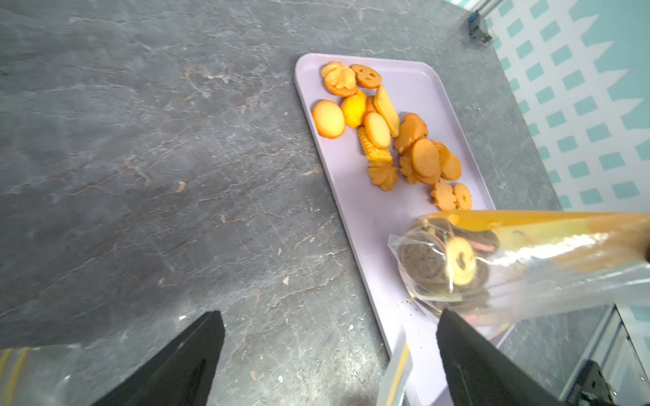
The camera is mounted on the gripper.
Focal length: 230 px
What's the along-axis gap between the gripper tips and the ziploc bag @ (506, 267) in metres? No need to be exact.
0.06
How far left or right of the fingertips is the ziploc bag @ (506, 267) in metres? No need to be exact.
right 0.13
How far into the scene is the tray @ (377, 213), counting from the camera in metres? No need to be exact.
0.26
The tray: left or right of the hand?
right
